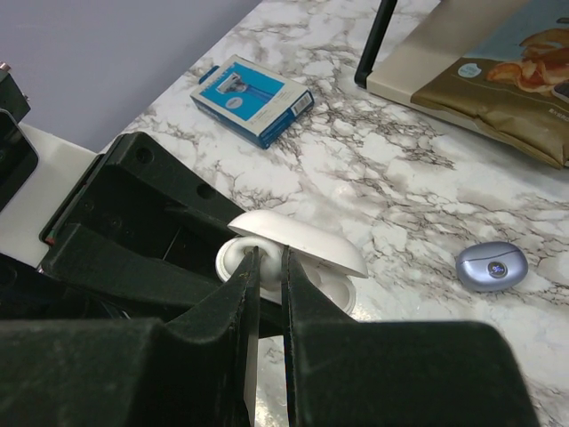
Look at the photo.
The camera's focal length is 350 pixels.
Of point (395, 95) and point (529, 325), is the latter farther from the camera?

no

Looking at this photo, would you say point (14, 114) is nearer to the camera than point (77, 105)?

yes

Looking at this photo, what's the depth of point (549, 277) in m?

0.340

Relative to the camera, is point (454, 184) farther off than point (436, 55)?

no

